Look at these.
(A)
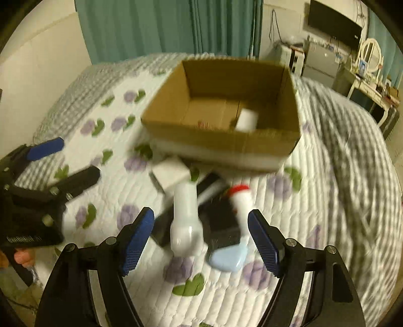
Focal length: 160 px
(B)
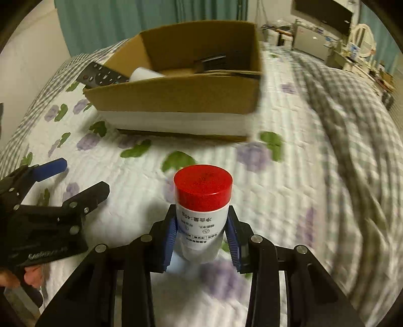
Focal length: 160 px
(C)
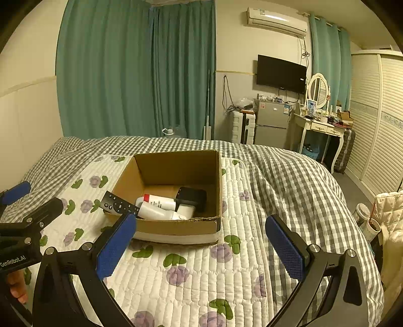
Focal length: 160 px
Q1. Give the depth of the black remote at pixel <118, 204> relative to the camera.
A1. 25.7 cm.

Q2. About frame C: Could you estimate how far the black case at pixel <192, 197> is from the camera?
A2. 35.0 cm.

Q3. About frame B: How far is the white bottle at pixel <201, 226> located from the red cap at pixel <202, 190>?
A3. 2.4 cm.

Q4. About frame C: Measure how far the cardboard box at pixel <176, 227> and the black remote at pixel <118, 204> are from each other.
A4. 11.9 cm.

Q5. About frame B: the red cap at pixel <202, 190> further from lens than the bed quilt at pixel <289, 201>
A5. No.

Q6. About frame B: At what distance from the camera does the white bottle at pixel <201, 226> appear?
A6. 8.9 cm.

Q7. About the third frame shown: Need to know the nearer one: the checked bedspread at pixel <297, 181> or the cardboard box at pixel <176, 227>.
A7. The cardboard box.

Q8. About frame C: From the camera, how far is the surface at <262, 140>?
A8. 177.6 cm.

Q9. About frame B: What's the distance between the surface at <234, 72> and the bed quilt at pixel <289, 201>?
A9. 13.1 cm.

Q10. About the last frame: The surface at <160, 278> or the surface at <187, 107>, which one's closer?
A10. The surface at <160, 278>.

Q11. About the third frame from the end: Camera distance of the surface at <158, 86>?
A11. 38.9 cm.

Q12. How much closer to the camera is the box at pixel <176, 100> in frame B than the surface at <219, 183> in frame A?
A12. 11.7 cm.

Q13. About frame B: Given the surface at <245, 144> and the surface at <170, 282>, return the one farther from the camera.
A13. The surface at <245, 144>.

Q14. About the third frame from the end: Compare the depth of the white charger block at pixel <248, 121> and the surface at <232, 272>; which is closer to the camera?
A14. The surface at <232, 272>.

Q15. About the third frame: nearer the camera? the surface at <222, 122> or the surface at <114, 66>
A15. The surface at <114, 66>.

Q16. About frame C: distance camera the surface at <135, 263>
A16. 24.5 cm.

